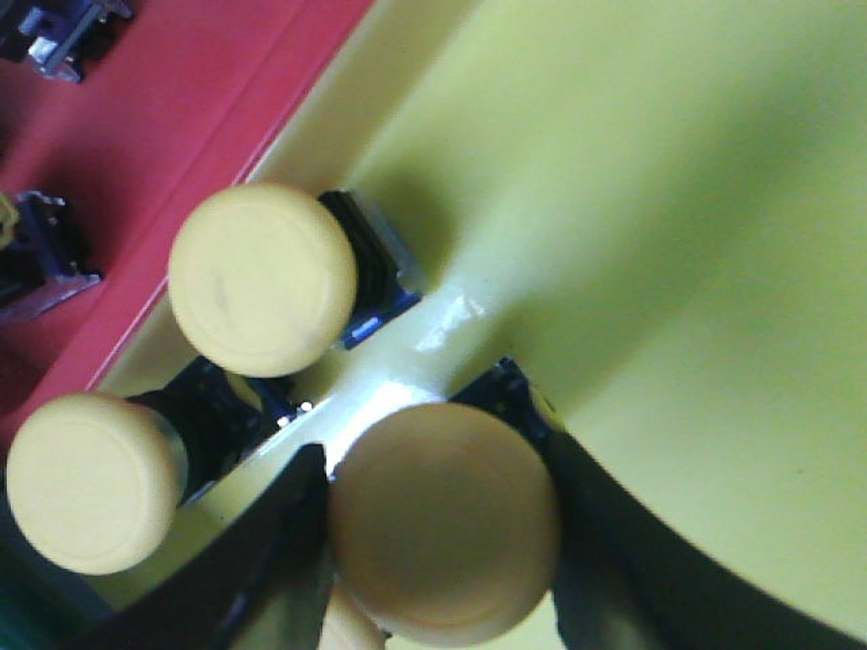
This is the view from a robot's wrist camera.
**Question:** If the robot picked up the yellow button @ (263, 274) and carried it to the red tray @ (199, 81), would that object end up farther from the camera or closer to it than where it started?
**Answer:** Farther.

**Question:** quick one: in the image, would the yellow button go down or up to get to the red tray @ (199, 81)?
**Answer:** Up.

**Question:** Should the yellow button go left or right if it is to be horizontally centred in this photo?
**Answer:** Right.

